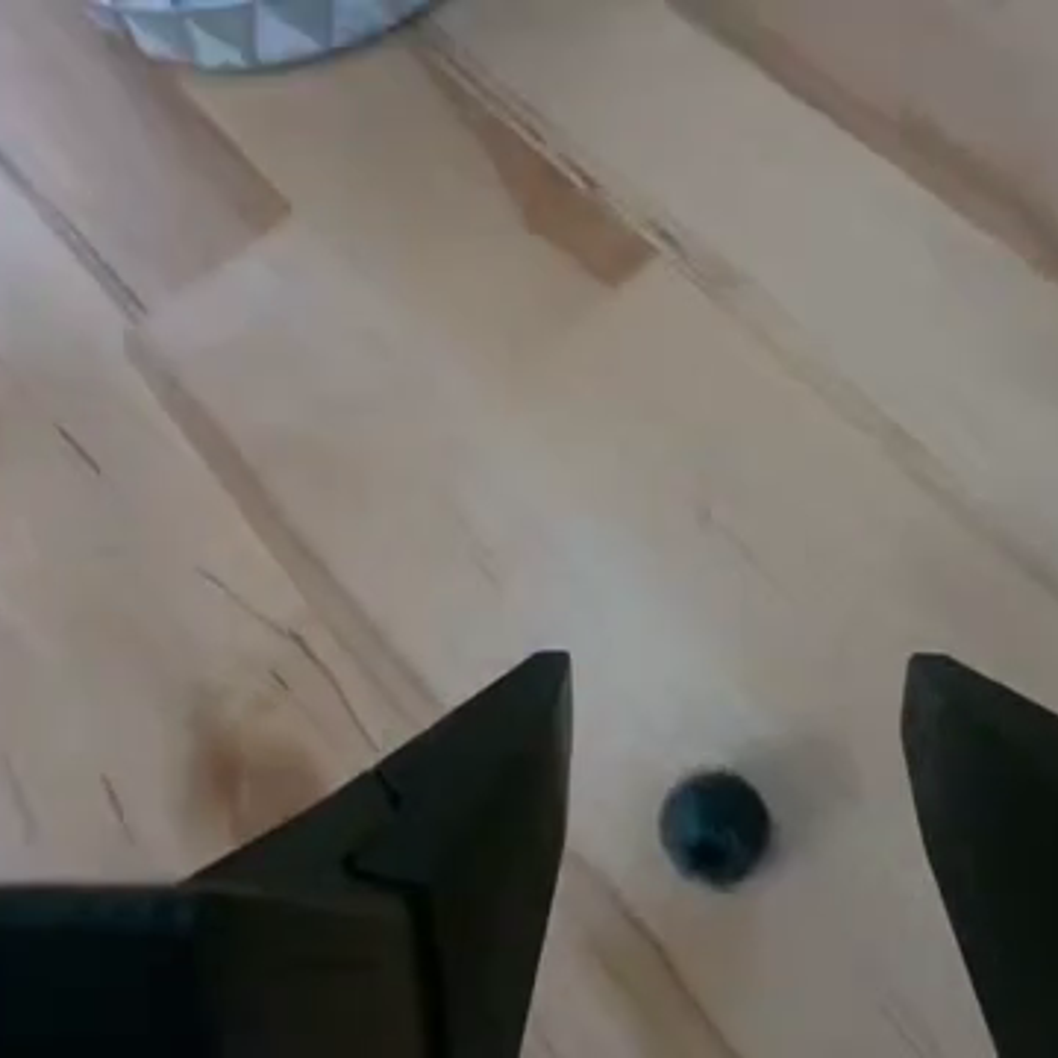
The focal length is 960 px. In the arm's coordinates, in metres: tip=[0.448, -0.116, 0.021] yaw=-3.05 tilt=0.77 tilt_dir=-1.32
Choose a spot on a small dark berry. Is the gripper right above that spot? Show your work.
Small dark berry: at (712, 830)
Going straight down, the gripper lands at: (771, 742)
Gap right in the image ≈ -0.008 m
Gap up in the image ≈ -0.012 m
Image right, in the arm's axes = (cos(yaw), sin(yaw)) = (cos(-3.05), sin(-3.05)) = (-0.996, -0.091)
Image up, in the arm's axes = (-sin(yaw), cos(yaw)) = (0.091, -0.996)
Move = gap right * image right + gap up * image up = -0.008 * (-0.996, -0.091) + (-0.012) * (0.091, -0.996) = (0.007, 0.013) m
New position = tip + move = (0.448, -0.116) + (0.007, 0.013) = (0.455, -0.103) m
Distance to move = sqrt(0.007^2 + 0.013^2) = 0.015 m
Lined up (within 0.02 m)? 0.015 < 0.02, so yes
